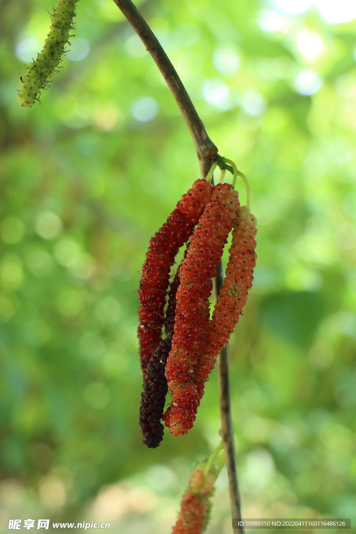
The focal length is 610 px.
distance the red mulberry @ (197, 305) and the fruit stem @ (244, 180)
[cm] A rough figure will do. Don't use digits.

five centimetres

Teleop here, how wide is the red mulberry @ (197, 305) so I can set the jaws in cm? A rough figure will do. Don't use digits.

one centimetre

Determine the physical width of the cluster of mulberry fruit. [cm] A rough figure will do. Don't use digits.

three centimetres

Tell me the actual length of the cluster of mulberry fruit. [cm] A rough figure will do. Don't use digits.

nine centimetres

